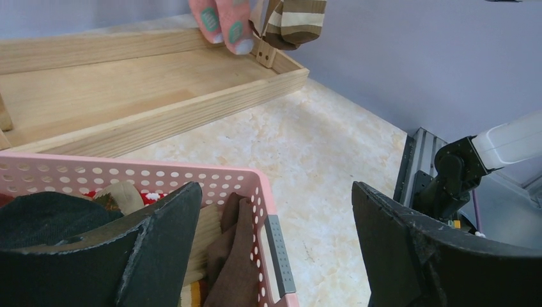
| fingertips → the pink basket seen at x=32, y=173 (cm) | 25.6 |
| end effector advance needed to reach the brown striped sock seen at x=271, y=36 (cm) | 42.9 |
| sideways move to the brown striped sock seen at x=271, y=36 (cm) | left 0.8 |
